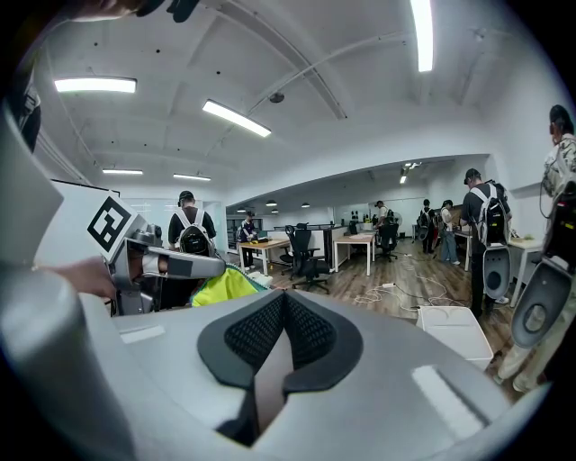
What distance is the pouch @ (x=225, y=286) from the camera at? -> 0.17 m.
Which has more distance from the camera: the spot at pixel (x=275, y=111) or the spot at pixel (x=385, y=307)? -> The spot at pixel (x=275, y=111).
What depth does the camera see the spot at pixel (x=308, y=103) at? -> 2.21 m.
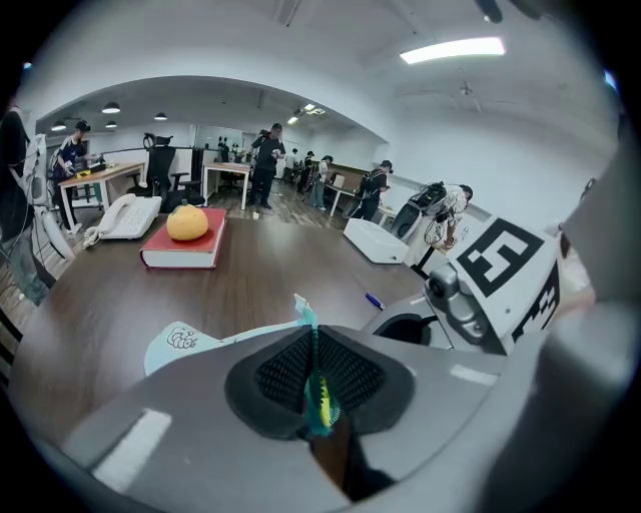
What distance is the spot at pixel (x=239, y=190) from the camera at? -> 3.57 m.
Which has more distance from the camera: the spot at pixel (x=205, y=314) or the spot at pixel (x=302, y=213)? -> The spot at pixel (x=302, y=213).
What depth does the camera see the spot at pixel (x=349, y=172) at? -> 3.95 m.
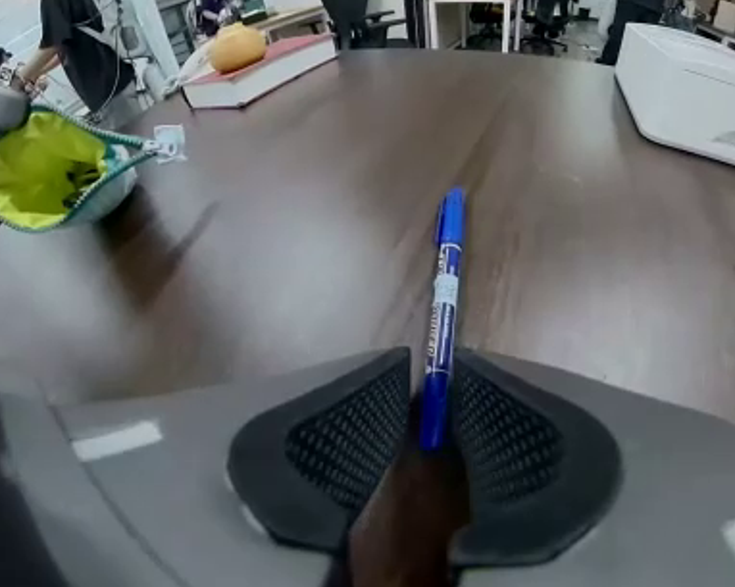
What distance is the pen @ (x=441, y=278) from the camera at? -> 0.14 m.
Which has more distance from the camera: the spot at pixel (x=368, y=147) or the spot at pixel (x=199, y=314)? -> The spot at pixel (x=368, y=147).
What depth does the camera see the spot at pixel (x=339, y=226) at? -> 0.18 m.
